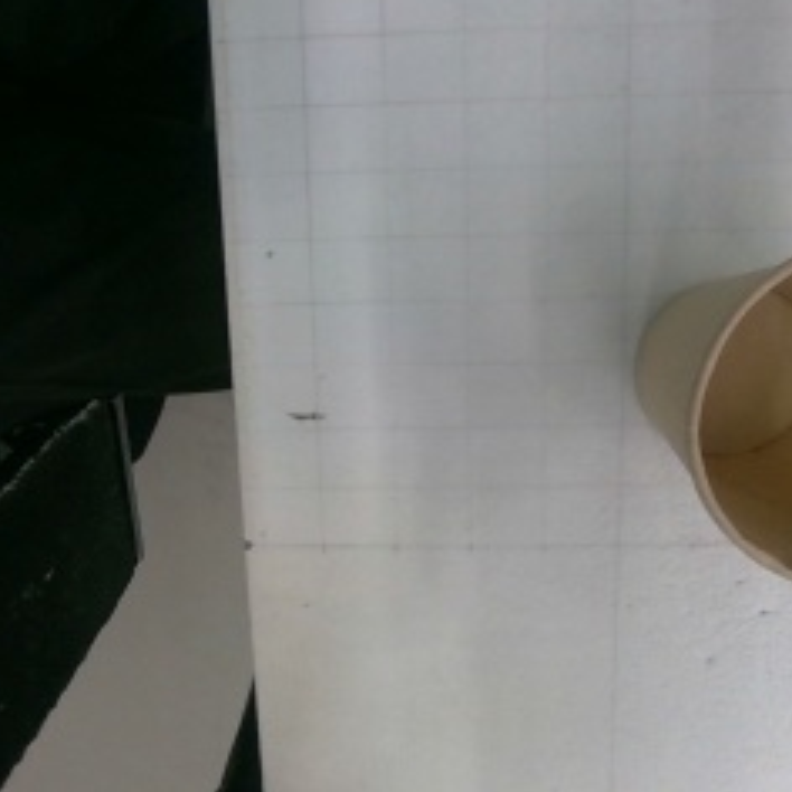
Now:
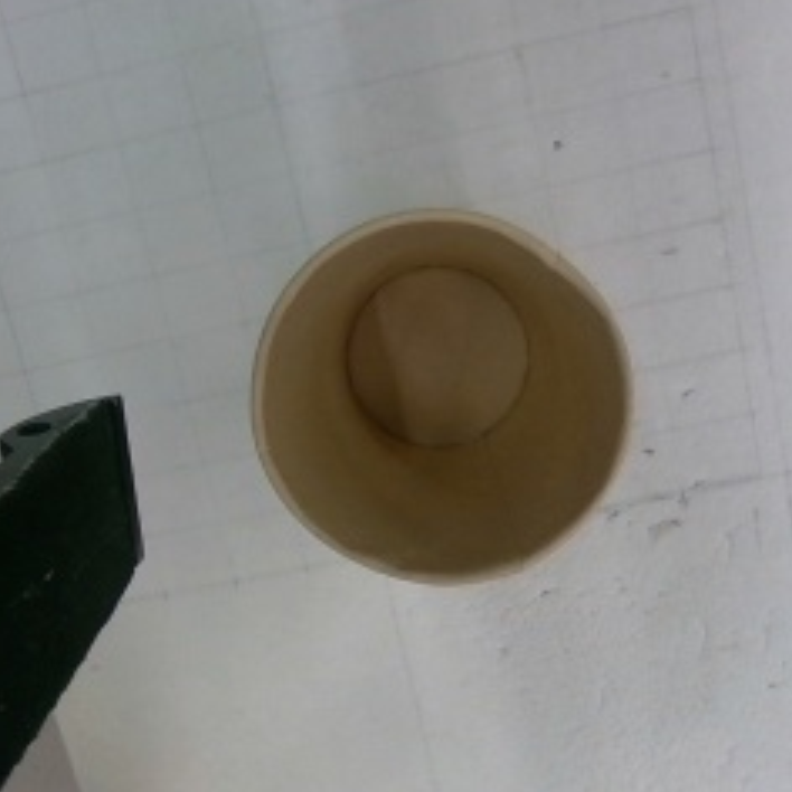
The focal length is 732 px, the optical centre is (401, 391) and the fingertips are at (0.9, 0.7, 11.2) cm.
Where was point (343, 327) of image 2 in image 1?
[643, 327]
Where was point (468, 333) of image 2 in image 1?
[761, 352]
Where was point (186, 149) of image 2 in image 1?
[529, 120]
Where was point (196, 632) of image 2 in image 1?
[417, 589]
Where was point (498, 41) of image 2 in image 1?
out of view
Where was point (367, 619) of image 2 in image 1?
[587, 605]
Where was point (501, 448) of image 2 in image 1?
[772, 464]
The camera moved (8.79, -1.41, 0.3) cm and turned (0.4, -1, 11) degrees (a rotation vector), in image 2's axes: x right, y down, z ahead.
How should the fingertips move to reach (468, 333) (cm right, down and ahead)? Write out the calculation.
Match in image 1: (761, 352)
Lens distortion: small
With the camera's turn undone = (761, 352) rotated by (-0.4, 1, -11) degrees = (763, 287)
Disparity in x = 763 - 468 = 295 px
Pixels from centre = 763 - 401 = 362 px
Depth = (focal length * move right - pixels from centre * move ahead) / disparity = (732 * 8.79 - 362 * 0.3) / 295 = (6434.28 - 108.6) / 295 = 6325.68 / 295 = 21.4 cm
Right of the camera = (x - centre x) * depth / focal length = (468 - 401) * 21.4 / 732 = 2.0 cm
Down from the camera = (y - centre y) * depth / focal length = (333 - 391) * 21.4 / 732 = -1.7 cm
Offset = (right, down, depth) - fingertips = (2.0, -1.7, 21.4) - (0.9, 0.7, 11.2) = (1.1, -2.4, 10.2) cm
Between the fingers? no
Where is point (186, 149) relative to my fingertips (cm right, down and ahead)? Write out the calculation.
Match in image 1: (529, 120)
Lens distortion: small
With the camera's turn undone = (529, 120) rotated by (-0.4, 1, -11) degrees = (488, 104)
Disparity in x = 488 - 186 = 302 px
Pixels from centre = 488 - 401 = 87 px
Depth = (focal length * move right - pixels from centre * move ahead) / disparity = (732 * 8.79 - 87 * 0.3) / 302 = (6434.28 - 26.1) / 302 = 6408.18 / 302 = 21.2 cm
Right of the camera = (x - centre x) * depth / focal length = (186 - 401) * 21.2 / 732 = -6.2 cm
Down from the camera = (y - centre y) * depth / focal length = (149 - 391) * 21.2 / 732 = -7.0 cm
Offset = (right, down, depth) - fingertips = (-6.2, -7.0, 21.2) - (0.9, 0.7, 11.2) = (-7.1, -7.7, 10.0) cm
Between the fingers? no
